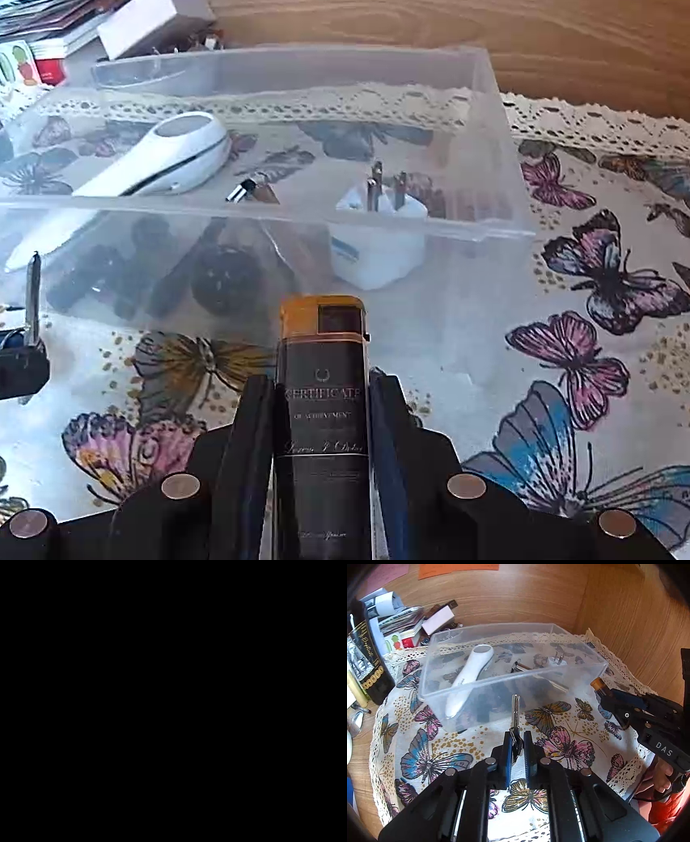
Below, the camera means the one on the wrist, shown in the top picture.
(1) Next: the white plug adapter near (376, 237) or the spot at pixel (441, 418), which is closer to the camera?
Solution: the white plug adapter near (376, 237)
(2) Next: the white box near (156, 19) or the spot at pixel (290, 507), which is closer to the camera?
Solution: the spot at pixel (290, 507)
(3) Next: the spot at pixel (44, 291) or the spot at pixel (165, 28), which is closer to the camera?
Solution: the spot at pixel (44, 291)
(4) Next: the spot at pixel (507, 538) or the spot at pixel (458, 94), which is closer to the camera?
Solution: the spot at pixel (507, 538)
(5) Checking: how far is the spot at pixel (181, 43) from my camera right now?
Solution: Looks like 35.6 cm.
